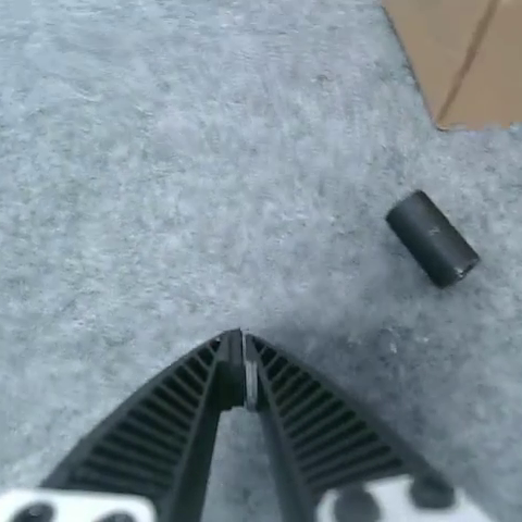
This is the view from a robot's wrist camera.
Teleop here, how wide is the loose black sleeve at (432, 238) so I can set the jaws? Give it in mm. Something like 18 millimetres.
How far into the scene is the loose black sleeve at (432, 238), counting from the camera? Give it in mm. Close to 176 millimetres.
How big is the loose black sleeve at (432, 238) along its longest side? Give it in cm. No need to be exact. close to 4 centimetres
